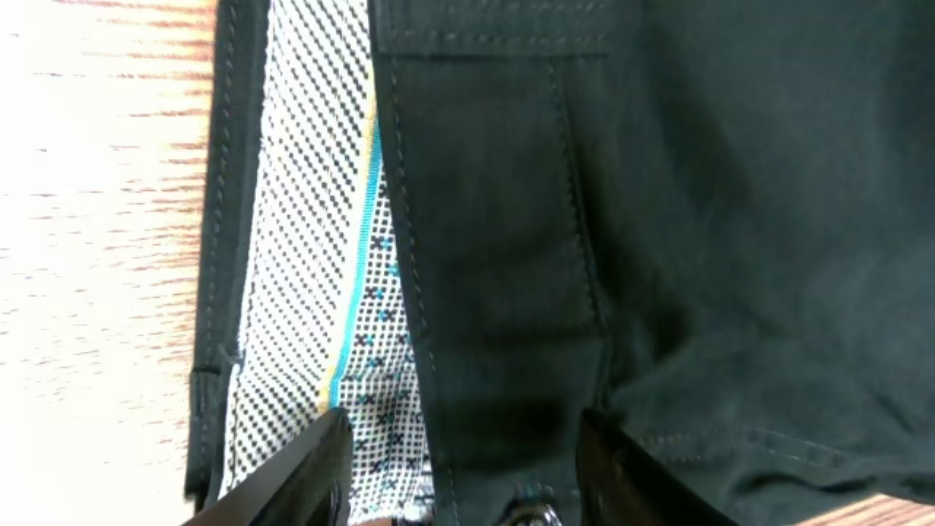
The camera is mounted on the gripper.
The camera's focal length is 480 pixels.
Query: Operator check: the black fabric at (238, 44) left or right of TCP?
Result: left
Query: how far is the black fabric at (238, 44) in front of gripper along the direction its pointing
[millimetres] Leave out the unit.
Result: 21
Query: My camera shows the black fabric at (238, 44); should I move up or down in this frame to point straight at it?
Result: up
